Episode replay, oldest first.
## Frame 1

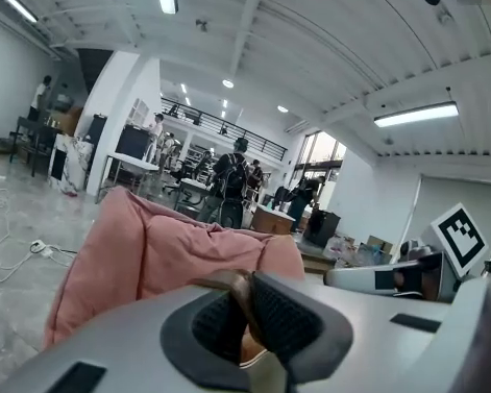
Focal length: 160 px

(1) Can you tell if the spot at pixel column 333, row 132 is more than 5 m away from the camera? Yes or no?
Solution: No
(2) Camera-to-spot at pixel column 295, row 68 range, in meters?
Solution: 1.85 m
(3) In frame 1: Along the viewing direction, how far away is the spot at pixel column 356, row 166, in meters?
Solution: 3.72 m
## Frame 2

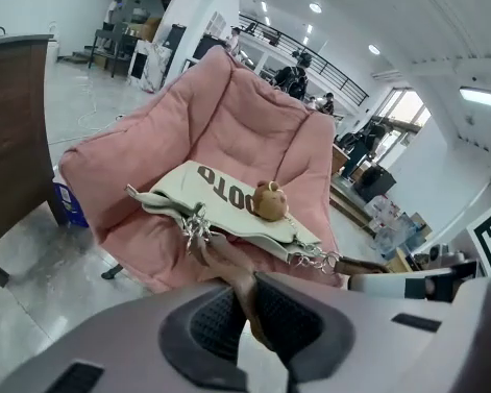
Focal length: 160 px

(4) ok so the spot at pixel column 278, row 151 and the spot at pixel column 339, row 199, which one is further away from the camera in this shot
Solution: The spot at pixel column 339, row 199
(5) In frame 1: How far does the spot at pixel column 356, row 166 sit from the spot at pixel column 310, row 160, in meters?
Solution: 1.45 m
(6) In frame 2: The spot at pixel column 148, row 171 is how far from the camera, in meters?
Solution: 0.31 m
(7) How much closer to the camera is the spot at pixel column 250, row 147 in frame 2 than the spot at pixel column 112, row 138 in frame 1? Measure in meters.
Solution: 1.30 m
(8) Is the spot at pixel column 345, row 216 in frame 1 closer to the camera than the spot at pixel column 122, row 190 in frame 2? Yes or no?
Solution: No
